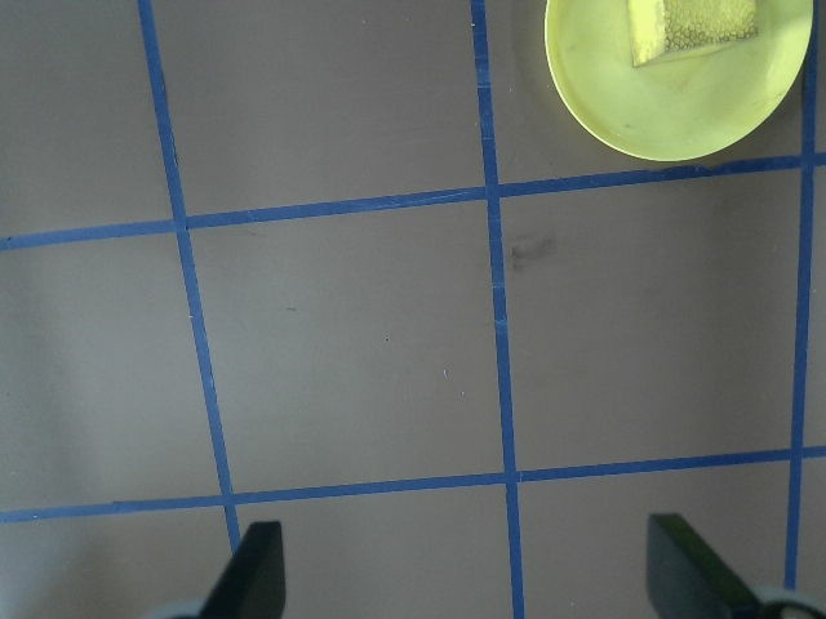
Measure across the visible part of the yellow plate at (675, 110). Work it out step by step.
Physical size ≈ 16.9 cm
Edge pixels: (554, 80), (793, 80)
Size in pixels = 793 - 554 = 239 px
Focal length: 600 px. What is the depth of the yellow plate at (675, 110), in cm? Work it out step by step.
Distance from the camera = focal length · physical size / size in pixels = 600 · 16.9 / 239 = 42.4 cm
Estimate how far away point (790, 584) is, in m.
0.527
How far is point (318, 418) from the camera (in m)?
0.503
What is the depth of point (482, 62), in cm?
44.0
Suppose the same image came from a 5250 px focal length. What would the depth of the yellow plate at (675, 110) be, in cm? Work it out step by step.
Distance from the camera = focal length · physical size / size in pixels = 5250 · 16.9 / 239 = 371.2 cm
